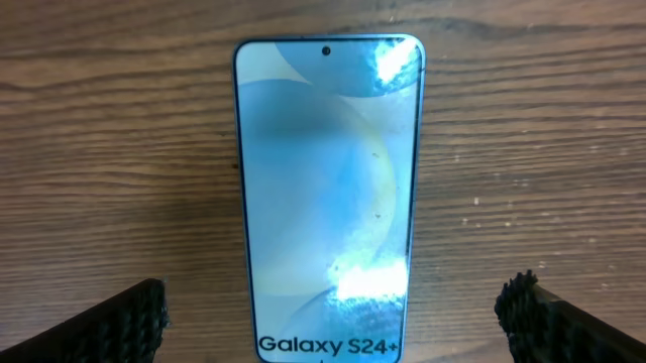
Across and up/down, how far is the phone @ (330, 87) from where the TCP is pointing (centimeters)?
Answer:
right: 0.3 centimeters and up: 4.9 centimeters
Project the fingertip-to-phone vector onto the approach axis: how long is it (centimeters)?
Answer:
approximately 6.4 centimeters
